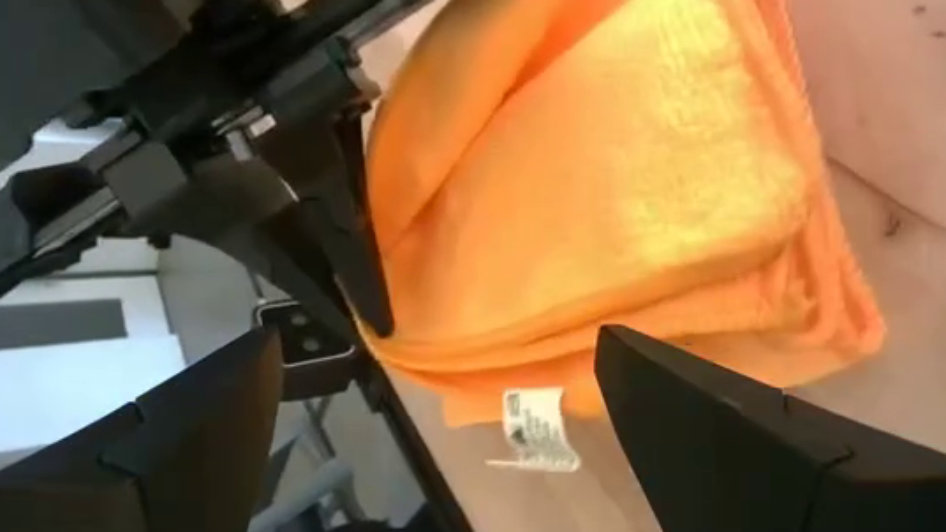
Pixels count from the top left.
gripper tip distance to the orange towel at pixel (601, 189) ... 5.7 centimetres.
the white tag approach depth from the fingertips ... 2.0 centimetres.
wrist-cam gripper alignment to the white tag ... Right by 2.2 centimetres, then down by 3.5 centimetres.
